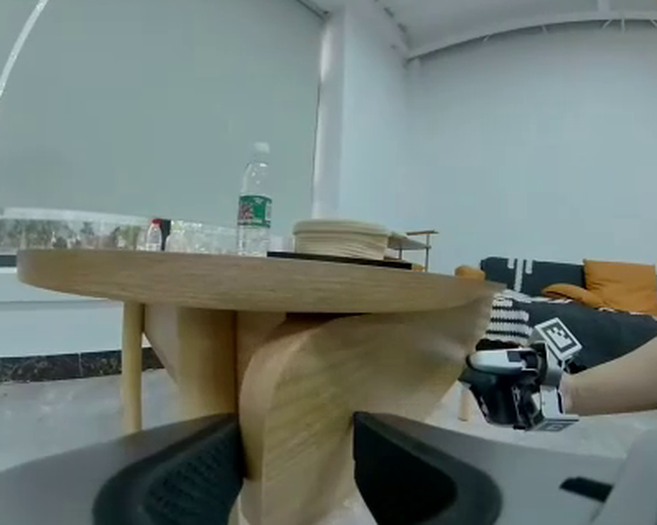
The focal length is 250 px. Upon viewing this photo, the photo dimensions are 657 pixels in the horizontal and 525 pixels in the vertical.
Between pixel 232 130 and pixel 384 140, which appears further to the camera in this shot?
pixel 384 140

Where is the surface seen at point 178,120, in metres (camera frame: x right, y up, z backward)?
(-0.739, 0.747, -1.068)

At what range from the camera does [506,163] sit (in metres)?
1.936

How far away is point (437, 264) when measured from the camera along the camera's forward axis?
229.0cm

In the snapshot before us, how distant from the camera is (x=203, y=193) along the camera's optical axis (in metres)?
1.199

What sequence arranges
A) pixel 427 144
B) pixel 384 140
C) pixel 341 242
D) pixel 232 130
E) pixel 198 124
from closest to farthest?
pixel 341 242 → pixel 198 124 → pixel 232 130 → pixel 384 140 → pixel 427 144

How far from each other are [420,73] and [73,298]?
3.520 metres

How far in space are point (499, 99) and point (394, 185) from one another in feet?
4.472

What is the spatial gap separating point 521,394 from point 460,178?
234.8 centimetres

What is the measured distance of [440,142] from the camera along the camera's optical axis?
233.1 centimetres

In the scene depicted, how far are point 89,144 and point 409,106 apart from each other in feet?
9.207

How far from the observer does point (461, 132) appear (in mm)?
2194

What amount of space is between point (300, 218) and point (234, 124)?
2.381 feet

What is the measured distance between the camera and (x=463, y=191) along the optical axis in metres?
2.180

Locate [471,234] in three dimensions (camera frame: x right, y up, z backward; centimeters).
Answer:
(127.1, 26.4, -210.9)

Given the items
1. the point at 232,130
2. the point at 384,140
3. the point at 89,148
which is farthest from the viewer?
the point at 384,140

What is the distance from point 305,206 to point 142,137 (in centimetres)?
108.1

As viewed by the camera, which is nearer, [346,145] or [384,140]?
[346,145]

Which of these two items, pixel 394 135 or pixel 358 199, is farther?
pixel 394 135

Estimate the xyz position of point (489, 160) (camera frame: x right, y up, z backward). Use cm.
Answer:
(145.1, 93.1, -202.8)

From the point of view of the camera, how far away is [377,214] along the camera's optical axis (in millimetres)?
1989

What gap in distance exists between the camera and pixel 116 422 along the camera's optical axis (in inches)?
19.12

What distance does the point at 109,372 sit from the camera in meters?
0.702
